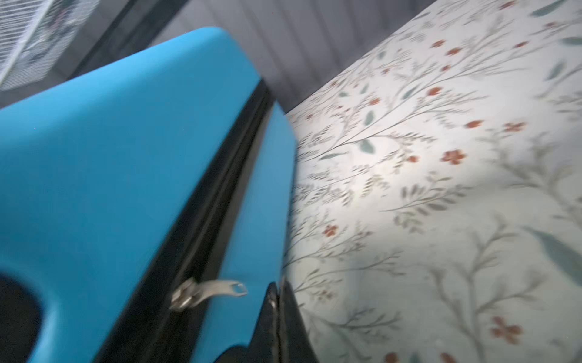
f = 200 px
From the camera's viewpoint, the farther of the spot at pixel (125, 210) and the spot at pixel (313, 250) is the spot at pixel (313, 250).
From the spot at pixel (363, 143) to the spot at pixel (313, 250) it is 14.4 cm.
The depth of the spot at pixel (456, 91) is 22.5 cm.
